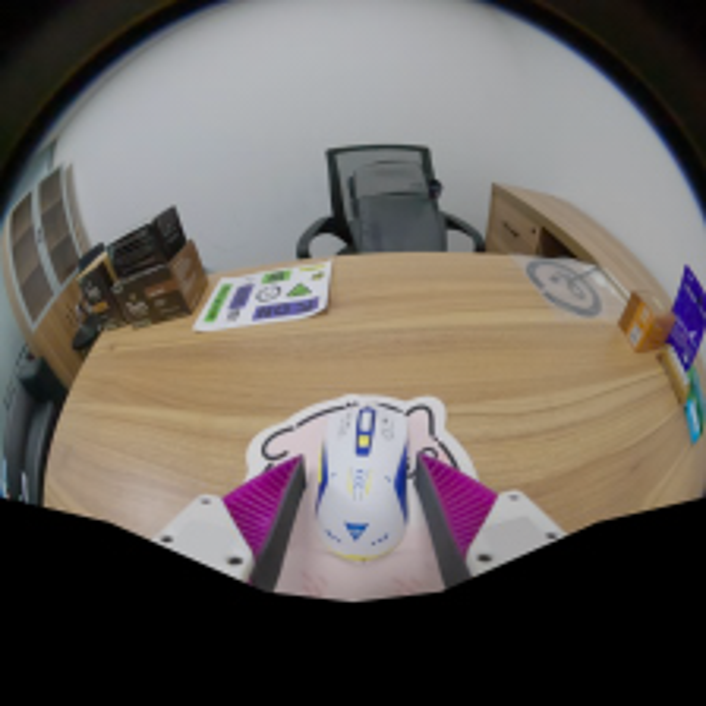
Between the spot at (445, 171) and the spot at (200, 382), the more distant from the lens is the spot at (445, 171).
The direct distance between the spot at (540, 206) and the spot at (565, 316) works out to 0.71m.
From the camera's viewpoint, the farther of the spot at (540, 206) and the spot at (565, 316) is the spot at (540, 206).
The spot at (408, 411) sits 0.24m from the camera.
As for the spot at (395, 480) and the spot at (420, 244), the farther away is the spot at (420, 244).
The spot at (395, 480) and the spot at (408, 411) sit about 0.08m from each other.
